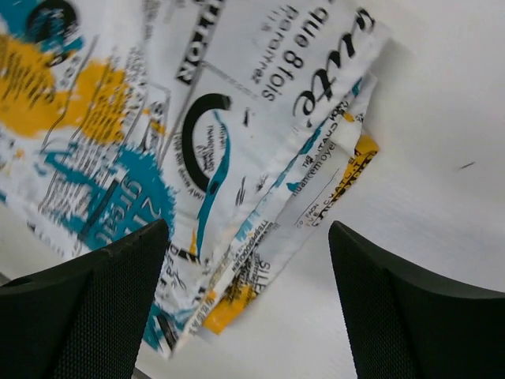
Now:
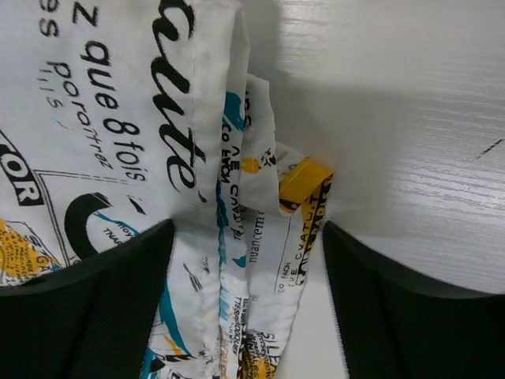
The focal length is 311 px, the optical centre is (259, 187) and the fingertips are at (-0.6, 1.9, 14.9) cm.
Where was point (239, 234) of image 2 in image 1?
[309, 162]
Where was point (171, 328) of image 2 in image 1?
[200, 226]
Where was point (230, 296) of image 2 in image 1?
[258, 218]
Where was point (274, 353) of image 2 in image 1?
[262, 282]
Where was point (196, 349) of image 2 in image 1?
[206, 255]
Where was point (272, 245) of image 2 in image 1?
[314, 187]
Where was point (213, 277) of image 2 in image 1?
[258, 196]
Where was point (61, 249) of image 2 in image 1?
[176, 123]
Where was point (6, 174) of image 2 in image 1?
[185, 54]
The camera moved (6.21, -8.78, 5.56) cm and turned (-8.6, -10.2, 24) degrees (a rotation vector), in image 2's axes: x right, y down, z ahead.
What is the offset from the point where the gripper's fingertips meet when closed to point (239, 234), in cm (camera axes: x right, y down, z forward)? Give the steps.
In image 1: (309, 162)
Lens distortion: small
Without the rotation = (309, 162) rotated by (8.6, 10.2, -24) degrees = (343, 81)
Disparity in y = 81 - 234 = -153 px
Pixels from centre = 81 - 187 = -106 px
Depth = (focal length * move down - pixels from centre * move ahead) / disparity = (311 * (-8.78) - (-106) * 5.56) / (-153) = (-2730.58 - (-589.36)) / (-153) = -2141.22 / (-153) = 14.0 cm
Right of the camera = (x - centre x) * depth / focal length = (239 - 259) * 14.0 / 311 = -0.9 cm
Down from the camera = (y - centre y) * depth / focal length = (234 - 187) * 14.0 / 311 = 2.1 cm
From the fingertips = (right, down, depth) - fingertips = (-0.9, 2.1, 14.0) - (-0.6, 1.9, 14.9) = (-0.3, 0.2, -0.9) cm
Between the fingers? yes
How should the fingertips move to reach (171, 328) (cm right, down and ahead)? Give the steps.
In image 1: (200, 226)
Lens distortion: small
Without the rotation = (200, 226) rotated by (8.6, 10.2, -24) degrees = (266, 189)
Disparity in y = 189 - 328 = -139 px
Pixels from centre = 189 - 187 = 2 px
Depth = (focal length * move down - pixels from centre * move ahead) / disparity = (311 * (-8.78) - 2 * 5.56) / (-139) = (-2730.58 - 11.12) / (-139) = -2741.7 / (-139) = 19.7 cm
Right of the camera = (x - centre x) * depth / focal length = (171 - 259) * 19.7 / 311 = -5.6 cm
Down from the camera = (y - centre y) * depth / focal length = (328 - 187) * 19.7 / 311 = 8.9 cm
From the fingertips = (right, down, depth) - fingertips = (-5.6, 8.9, 19.7) - (-0.6, 1.9, 14.9) = (-5.0, 7.0, 4.8) cm
Between the fingers? no
